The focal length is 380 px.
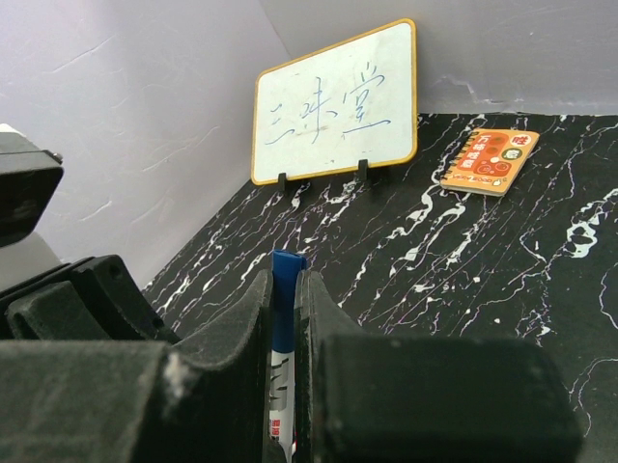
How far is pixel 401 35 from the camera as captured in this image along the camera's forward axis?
532mm

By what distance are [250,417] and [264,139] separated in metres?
0.627

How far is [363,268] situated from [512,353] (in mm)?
422

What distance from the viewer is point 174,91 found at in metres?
0.655

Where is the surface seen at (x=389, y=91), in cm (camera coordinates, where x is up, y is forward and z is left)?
(20.3, 53.4, -11.3)

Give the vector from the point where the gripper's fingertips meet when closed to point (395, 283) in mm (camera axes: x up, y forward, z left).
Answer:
(-36, 265, -102)

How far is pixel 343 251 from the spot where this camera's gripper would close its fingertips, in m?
0.342

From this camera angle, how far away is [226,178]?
755mm

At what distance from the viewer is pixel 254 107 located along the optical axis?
2.253 feet

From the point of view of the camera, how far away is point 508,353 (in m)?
0.032

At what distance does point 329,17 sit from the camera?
62.9 centimetres

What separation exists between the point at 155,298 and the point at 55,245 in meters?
0.178

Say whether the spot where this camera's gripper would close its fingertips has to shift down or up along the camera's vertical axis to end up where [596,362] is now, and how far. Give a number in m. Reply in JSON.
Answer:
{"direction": "down", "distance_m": 0.077}

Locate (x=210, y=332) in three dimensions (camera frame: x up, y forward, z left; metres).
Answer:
(-0.021, 0.083, 0.022)

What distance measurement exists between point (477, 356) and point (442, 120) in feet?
1.969

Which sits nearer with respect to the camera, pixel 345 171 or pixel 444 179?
pixel 444 179

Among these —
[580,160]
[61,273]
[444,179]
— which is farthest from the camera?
[444,179]

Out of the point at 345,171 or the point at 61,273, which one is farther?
the point at 345,171

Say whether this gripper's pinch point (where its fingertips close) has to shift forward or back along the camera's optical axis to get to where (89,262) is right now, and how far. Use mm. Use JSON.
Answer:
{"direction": "forward", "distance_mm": 25}

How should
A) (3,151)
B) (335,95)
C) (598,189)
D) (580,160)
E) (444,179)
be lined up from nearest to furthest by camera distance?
(3,151) < (598,189) < (580,160) < (444,179) < (335,95)

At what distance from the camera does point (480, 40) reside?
1.604 ft

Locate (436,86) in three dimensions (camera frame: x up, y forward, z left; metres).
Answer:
(0.229, 0.581, -0.196)

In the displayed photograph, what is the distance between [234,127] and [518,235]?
1.797 ft

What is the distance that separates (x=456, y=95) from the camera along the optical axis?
569 millimetres

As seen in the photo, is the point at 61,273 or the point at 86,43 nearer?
the point at 61,273

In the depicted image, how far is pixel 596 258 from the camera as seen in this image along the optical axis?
0.326m

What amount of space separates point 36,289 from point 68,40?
56.0 cm
